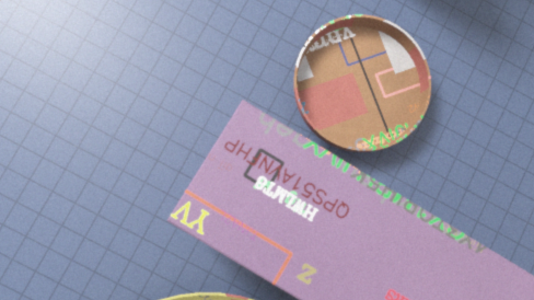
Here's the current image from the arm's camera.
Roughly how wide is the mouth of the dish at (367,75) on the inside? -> About 9 cm
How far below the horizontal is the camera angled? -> About 80°
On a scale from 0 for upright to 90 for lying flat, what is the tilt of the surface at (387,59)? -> About 90°
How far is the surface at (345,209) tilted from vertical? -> About 90°
